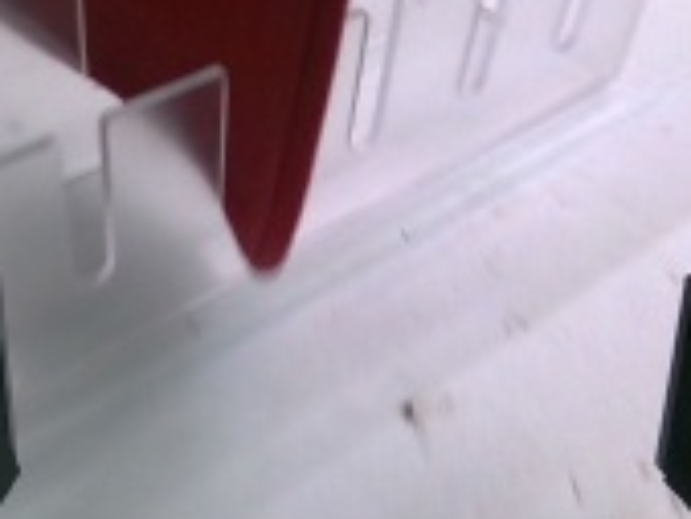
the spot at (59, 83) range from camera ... 228 millimetres
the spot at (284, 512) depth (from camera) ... 187 millimetres
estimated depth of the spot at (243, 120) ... 183 millimetres
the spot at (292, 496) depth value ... 191 millimetres
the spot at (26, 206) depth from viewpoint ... 168 millimetres
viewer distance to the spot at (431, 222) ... 254 millimetres
